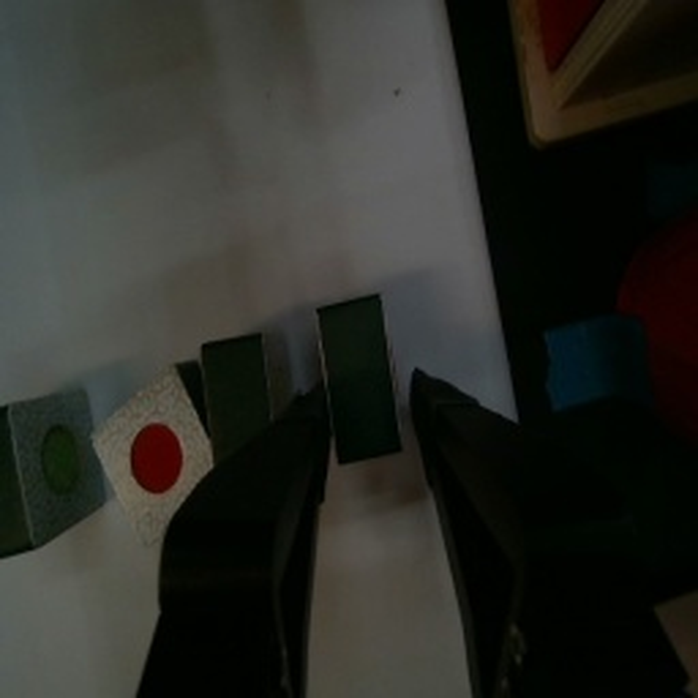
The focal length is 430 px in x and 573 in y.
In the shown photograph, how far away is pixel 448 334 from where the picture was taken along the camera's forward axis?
17.6cm

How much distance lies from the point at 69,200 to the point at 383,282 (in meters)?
0.139

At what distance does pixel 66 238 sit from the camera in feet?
0.605

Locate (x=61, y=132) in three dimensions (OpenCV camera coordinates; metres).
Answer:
(-0.127, -0.071, 0.184)

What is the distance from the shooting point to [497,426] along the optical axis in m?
0.100

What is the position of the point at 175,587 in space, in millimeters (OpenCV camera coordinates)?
(-29, 29, 70)

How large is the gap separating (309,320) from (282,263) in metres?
0.022

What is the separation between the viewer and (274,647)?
0.070 metres

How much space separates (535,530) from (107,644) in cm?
19.6

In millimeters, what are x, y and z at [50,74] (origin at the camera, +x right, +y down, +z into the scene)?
(-131, -90, 184)

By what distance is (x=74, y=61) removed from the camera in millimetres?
183

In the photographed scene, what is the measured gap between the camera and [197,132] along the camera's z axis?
0.593ft

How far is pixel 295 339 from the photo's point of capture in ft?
0.584

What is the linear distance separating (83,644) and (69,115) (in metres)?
0.175

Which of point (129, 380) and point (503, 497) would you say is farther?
point (129, 380)

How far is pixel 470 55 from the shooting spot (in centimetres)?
17.2

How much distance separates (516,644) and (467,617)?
0.028 meters

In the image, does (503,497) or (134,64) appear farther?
(134,64)

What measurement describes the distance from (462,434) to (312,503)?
42 mm

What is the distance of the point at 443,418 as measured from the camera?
0.364 ft
